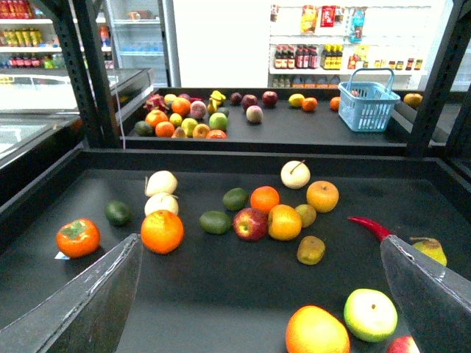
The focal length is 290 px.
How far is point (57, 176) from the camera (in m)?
0.884
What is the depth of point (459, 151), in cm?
96.0
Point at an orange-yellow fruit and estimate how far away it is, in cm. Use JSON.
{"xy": [283, 223], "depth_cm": 68.4}
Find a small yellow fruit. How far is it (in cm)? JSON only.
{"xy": [305, 214], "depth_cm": 74.1}
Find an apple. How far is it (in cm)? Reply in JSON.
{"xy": [249, 223], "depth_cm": 68.6}
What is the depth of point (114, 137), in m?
1.010
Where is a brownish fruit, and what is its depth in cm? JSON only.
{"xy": [311, 251], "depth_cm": 63.3}
